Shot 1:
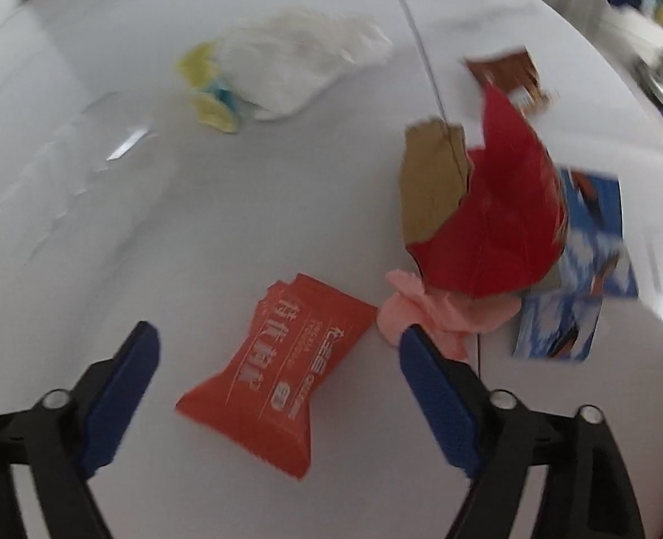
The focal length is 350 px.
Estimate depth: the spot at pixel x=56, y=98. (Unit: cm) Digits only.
21.0
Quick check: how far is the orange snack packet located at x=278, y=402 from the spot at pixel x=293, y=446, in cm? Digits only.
1.8
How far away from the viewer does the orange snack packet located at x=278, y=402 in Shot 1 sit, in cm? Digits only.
12.1
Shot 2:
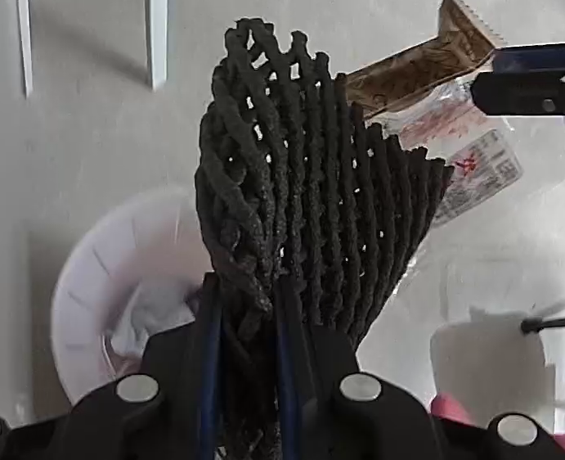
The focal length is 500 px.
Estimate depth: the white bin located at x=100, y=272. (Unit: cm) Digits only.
45.1
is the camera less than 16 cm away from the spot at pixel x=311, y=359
Yes
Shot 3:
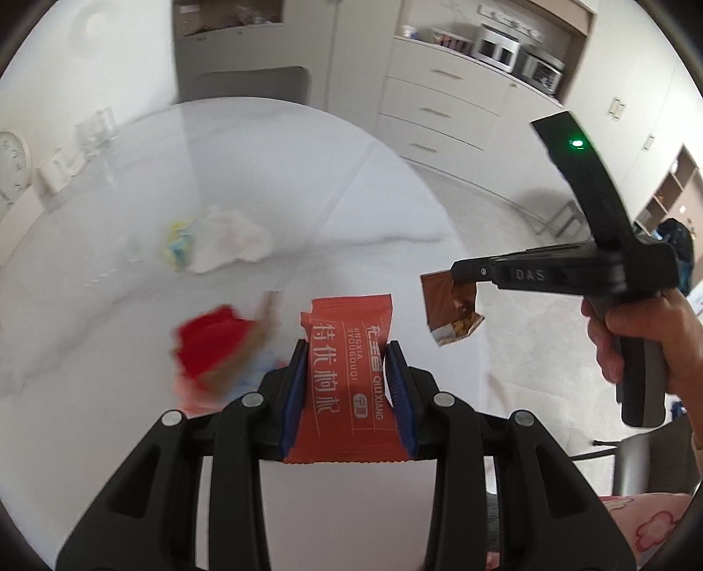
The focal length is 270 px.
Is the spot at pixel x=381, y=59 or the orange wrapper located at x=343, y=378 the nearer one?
orange wrapper located at x=343, y=378
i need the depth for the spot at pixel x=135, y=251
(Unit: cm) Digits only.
28.4
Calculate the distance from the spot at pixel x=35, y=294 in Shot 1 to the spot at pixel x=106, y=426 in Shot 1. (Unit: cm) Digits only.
15.8
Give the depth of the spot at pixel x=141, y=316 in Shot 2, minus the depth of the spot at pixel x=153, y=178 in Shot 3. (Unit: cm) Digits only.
16.3
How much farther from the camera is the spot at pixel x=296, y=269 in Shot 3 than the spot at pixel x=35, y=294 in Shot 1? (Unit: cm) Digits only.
14.2
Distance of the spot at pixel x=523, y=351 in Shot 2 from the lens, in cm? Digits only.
112.6
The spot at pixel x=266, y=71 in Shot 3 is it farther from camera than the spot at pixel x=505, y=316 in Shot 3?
No
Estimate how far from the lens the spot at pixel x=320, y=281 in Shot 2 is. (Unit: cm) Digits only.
13.4
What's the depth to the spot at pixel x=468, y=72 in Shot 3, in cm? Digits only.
115.4
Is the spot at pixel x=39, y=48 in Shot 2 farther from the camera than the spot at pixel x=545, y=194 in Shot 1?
Yes
